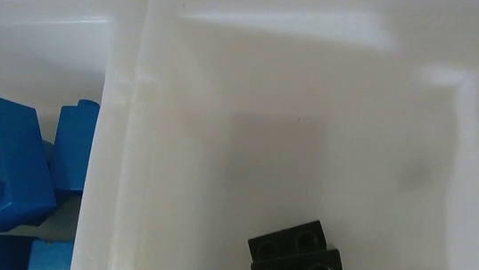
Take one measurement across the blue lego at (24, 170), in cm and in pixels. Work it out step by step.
Real size ≈ 5.1 cm
Edges: (24, 105), (24, 223)
Size in pixels = 223 - 105 = 118 px
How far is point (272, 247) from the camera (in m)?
0.14
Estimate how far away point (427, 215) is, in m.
0.16
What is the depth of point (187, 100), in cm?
12.4
